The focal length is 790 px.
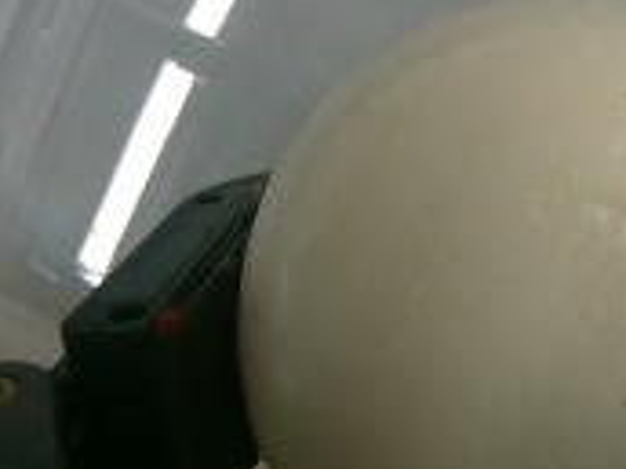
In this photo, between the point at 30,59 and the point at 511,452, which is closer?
the point at 511,452

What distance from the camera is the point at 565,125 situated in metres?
0.066

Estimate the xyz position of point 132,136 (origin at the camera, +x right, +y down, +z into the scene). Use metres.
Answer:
(-0.033, -0.019, 0.162)

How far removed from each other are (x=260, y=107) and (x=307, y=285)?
0.084 metres

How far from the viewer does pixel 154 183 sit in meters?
0.162

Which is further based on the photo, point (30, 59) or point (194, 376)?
point (30, 59)

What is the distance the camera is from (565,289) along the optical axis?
0.065 metres

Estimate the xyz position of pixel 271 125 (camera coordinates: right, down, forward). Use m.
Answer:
(-0.007, -0.021, 0.155)

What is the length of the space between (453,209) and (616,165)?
0.015 m

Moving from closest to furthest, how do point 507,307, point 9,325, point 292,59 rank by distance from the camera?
point 507,307 → point 292,59 → point 9,325

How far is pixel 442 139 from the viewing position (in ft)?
0.230

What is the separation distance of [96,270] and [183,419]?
9.8cm

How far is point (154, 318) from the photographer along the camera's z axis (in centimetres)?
7.3

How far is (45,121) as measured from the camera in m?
0.166

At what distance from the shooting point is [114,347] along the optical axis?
0.073m

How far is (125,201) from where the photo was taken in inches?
6.48

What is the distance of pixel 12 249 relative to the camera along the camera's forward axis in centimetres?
17.2

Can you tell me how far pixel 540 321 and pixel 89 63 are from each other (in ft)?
0.396

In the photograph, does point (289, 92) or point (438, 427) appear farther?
point (289, 92)

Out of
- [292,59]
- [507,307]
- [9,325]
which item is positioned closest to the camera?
[507,307]

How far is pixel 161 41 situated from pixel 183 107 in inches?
0.51

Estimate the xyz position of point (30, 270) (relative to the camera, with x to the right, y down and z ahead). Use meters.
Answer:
(-0.054, 0.007, 0.172)
